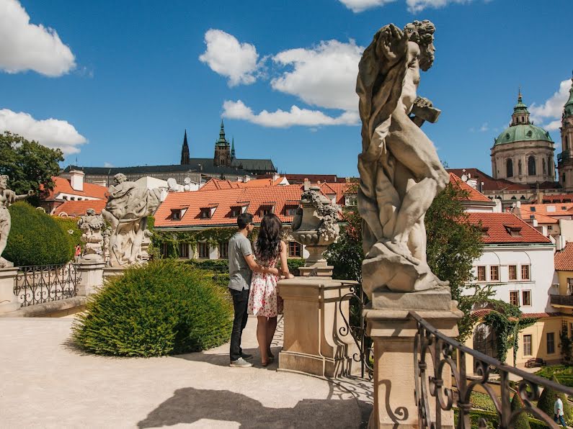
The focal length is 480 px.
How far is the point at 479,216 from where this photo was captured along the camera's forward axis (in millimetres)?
39330

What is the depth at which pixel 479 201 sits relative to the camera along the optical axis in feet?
140

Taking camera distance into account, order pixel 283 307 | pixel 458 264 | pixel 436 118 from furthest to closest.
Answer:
pixel 458 264
pixel 283 307
pixel 436 118

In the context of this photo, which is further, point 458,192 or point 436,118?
point 458,192

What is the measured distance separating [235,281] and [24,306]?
8.05 meters

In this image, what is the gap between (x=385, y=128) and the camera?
11.5ft

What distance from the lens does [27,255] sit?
22.1m

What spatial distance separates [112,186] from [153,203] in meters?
1.05

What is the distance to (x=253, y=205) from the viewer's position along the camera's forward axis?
144 feet

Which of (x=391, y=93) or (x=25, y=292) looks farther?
(x=25, y=292)

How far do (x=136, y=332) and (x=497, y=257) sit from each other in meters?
34.7

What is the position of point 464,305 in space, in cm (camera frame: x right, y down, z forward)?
(940, 481, 2536)

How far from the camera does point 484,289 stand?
113ft

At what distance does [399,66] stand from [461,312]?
1773mm

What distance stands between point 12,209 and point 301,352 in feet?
73.9

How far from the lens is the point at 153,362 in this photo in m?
6.20

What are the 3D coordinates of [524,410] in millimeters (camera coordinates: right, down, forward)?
(941, 777, 1899)

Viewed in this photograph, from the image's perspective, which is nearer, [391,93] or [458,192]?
[391,93]

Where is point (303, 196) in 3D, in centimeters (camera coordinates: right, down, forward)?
(33, -34, 919)

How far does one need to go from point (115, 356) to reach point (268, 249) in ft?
8.65

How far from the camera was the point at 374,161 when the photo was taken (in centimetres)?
364

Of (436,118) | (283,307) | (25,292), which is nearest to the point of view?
(436,118)

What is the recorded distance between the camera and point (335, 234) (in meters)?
7.67
